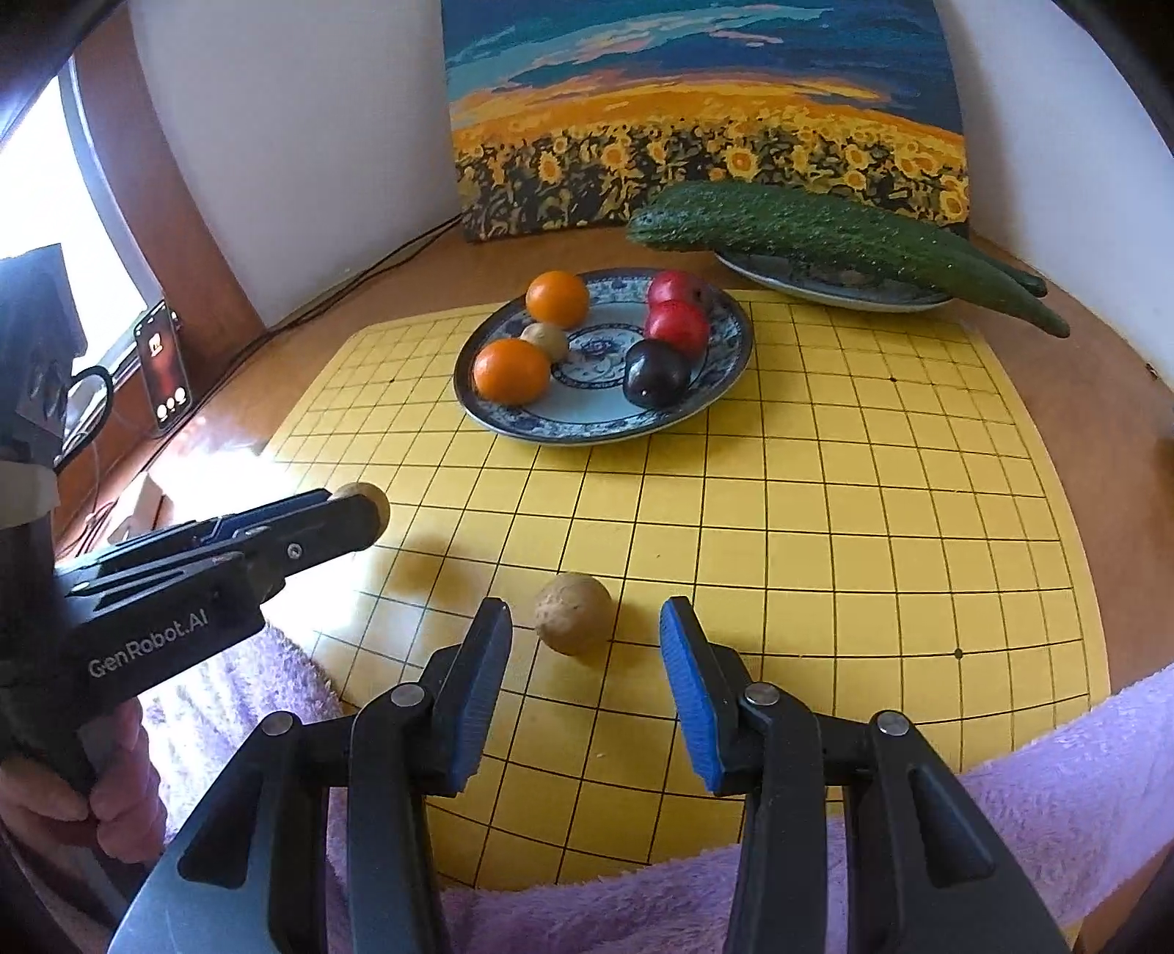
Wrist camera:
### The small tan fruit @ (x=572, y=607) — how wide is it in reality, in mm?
23 mm

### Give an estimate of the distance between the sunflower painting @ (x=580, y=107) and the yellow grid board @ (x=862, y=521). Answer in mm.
399 mm

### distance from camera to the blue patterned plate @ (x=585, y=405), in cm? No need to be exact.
20 cm

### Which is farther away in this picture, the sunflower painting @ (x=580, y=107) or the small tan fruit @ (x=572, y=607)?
the sunflower painting

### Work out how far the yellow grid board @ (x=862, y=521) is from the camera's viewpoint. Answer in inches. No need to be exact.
6 in

